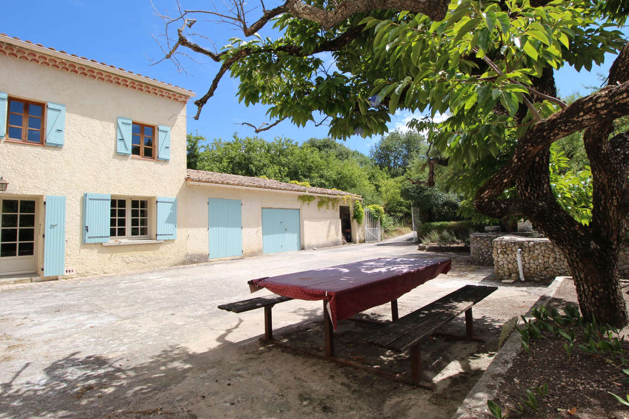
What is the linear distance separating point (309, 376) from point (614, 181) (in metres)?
3.22

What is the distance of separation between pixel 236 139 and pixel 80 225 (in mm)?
19802

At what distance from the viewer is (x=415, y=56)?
227cm

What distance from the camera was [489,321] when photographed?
4.62m

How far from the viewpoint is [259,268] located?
10.5m

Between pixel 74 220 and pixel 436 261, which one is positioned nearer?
pixel 436 261

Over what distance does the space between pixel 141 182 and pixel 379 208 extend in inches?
614

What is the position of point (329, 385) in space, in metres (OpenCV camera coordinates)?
(0.13, 1.53, 3.00)

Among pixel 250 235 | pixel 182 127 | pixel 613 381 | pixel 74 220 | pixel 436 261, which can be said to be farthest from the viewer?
pixel 250 235

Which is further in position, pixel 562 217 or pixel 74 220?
pixel 74 220

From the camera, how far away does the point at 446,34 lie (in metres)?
2.28

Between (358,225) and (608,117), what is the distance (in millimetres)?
19122

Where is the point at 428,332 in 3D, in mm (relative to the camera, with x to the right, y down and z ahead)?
(942, 1013, 2835)

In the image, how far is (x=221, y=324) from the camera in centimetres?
492

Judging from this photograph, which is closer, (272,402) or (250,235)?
(272,402)

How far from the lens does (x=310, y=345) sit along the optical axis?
4.00m

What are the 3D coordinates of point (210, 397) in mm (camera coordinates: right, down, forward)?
(-839, 1530, 2826)

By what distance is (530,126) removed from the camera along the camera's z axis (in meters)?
3.02

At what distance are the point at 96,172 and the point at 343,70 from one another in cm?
892

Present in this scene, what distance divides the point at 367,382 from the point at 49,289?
8268 mm

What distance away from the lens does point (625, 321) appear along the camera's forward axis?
3.20 meters

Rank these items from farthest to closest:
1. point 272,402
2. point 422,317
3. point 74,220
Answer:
1. point 74,220
2. point 422,317
3. point 272,402

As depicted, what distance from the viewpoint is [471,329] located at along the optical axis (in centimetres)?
392
